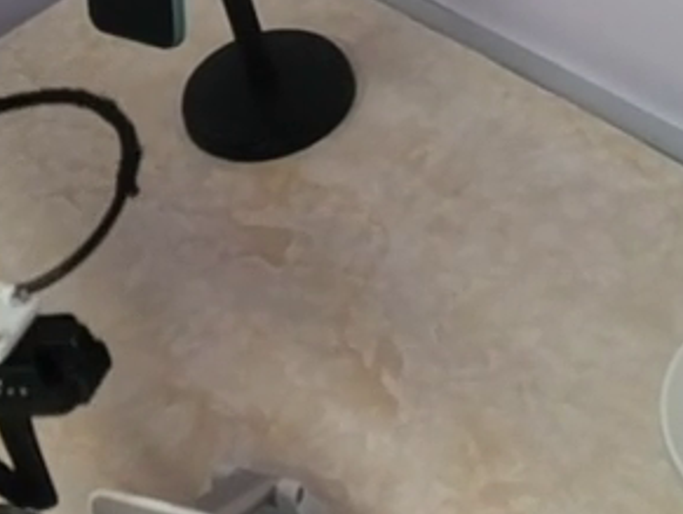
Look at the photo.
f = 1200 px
Input: Find the depth of the surface at <289, 275>.
Output: 66.4 centimeters
Input: Check if the surface at <550, 355> is closer to camera than the surface at <252, 17>. Write 1 for yes and 0 for no.
Output: 1
Input: distance the surface at <550, 355> and the surface at <571, 1>
Output: 23.5 centimeters
Input: Can you measure the surface at <637, 224> to the surface at <508, 386>?
Output: 12.4 centimeters
